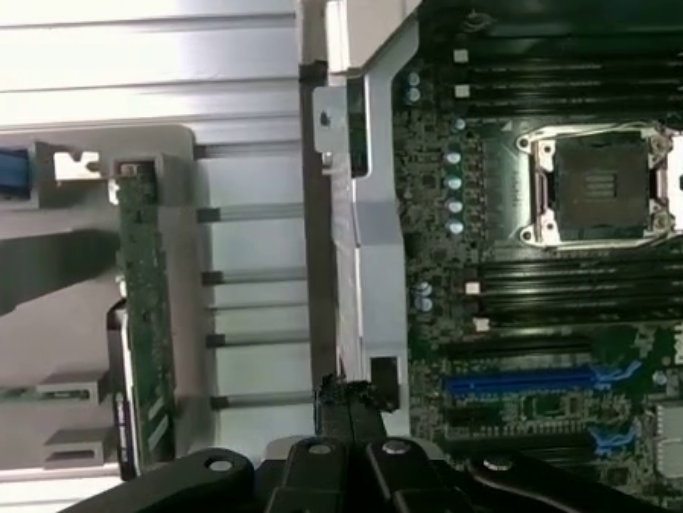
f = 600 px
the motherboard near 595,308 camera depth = 37 centimeters.
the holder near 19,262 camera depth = 25 centimeters.
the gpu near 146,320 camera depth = 31 centimeters.
